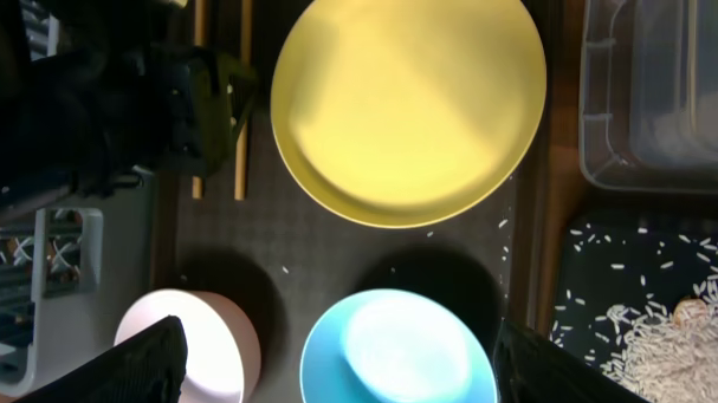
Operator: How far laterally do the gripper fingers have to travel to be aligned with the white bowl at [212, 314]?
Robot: 0.089 metres to the left
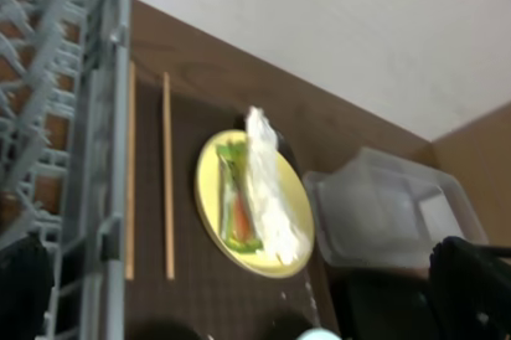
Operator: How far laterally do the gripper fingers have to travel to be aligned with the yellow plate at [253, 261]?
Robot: 0.019 metres to the right
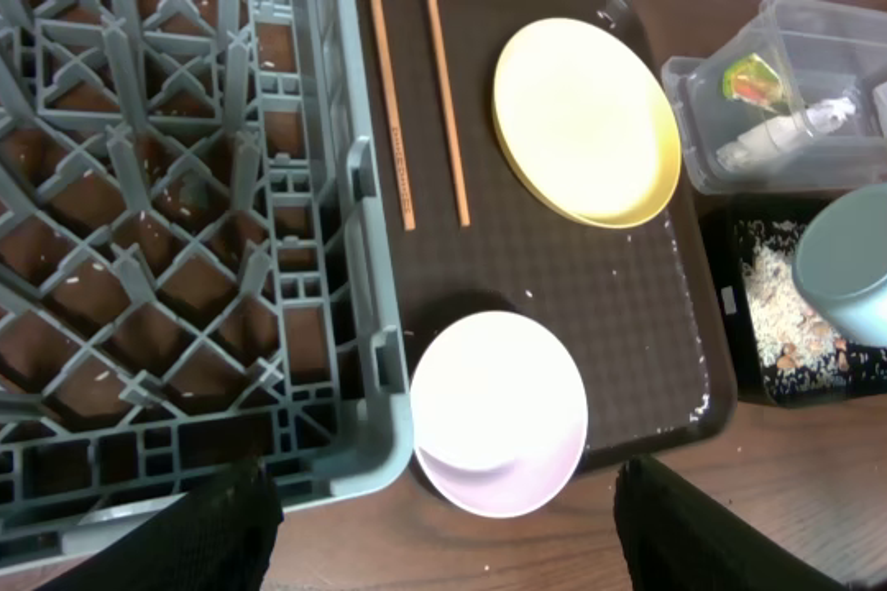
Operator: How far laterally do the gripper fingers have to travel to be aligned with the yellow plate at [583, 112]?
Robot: 0.120 metres to the right
